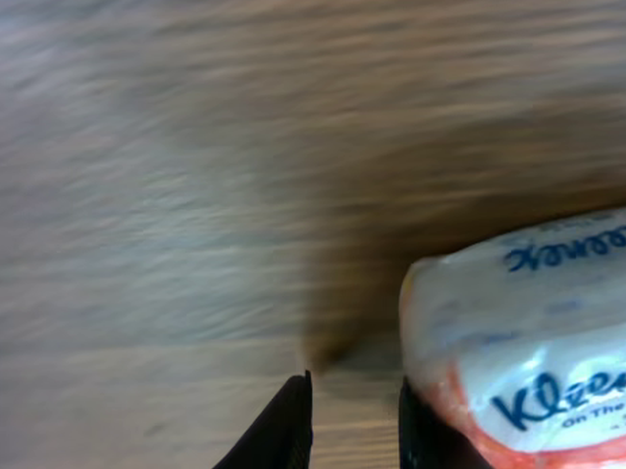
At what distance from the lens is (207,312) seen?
3.61 inches

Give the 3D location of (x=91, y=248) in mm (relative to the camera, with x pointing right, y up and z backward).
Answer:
(-40, -2, -84)

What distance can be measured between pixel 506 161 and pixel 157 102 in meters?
0.053

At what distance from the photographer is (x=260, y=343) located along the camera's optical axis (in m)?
0.096

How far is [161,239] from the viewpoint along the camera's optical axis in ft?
0.267

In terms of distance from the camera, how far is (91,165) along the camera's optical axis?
7.3cm

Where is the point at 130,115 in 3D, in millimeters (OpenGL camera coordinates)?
(-27, 18, -68)

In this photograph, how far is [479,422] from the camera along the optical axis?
2.60 inches

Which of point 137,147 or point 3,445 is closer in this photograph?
point 137,147

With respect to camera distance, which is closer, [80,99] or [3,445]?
[80,99]

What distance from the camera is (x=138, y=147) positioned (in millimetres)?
71

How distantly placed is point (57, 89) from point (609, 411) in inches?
3.84

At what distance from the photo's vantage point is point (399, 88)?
0.201 feet

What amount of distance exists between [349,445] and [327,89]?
0.097m

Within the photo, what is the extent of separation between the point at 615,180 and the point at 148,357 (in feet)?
0.327

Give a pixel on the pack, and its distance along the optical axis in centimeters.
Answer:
(603, 345), 6.1 centimeters

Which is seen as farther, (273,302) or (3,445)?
(3,445)

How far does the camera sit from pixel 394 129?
0.065m
